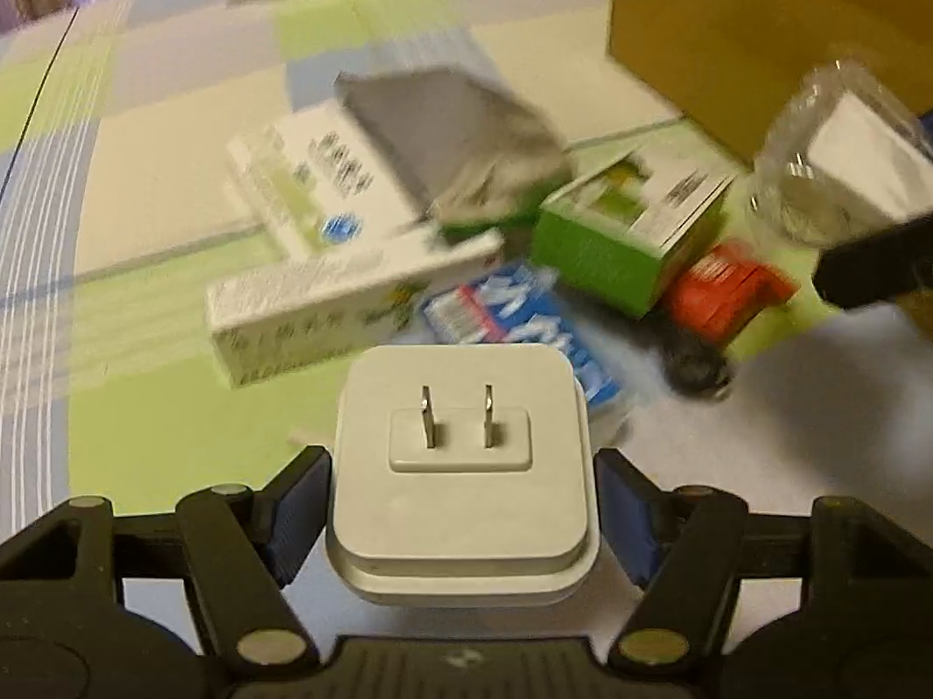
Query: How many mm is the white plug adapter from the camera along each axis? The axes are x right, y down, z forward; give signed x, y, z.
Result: (-1, 40, 134)
